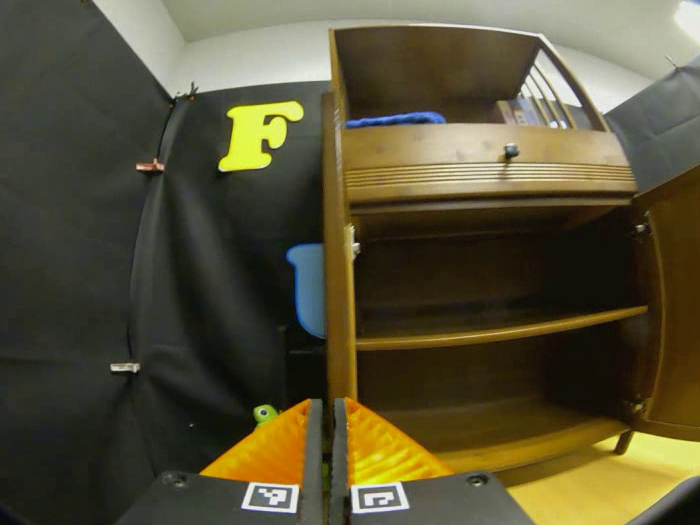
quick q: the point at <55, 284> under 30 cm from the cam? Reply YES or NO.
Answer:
NO
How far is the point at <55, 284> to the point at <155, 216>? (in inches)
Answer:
approximately 17.3 in
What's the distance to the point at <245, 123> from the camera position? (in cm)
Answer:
approximately 99.4 cm
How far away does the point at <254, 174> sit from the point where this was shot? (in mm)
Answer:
approximately 956 mm
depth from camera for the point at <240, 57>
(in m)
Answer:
approximately 1.556 m
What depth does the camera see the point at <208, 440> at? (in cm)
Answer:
approximately 79.6 cm
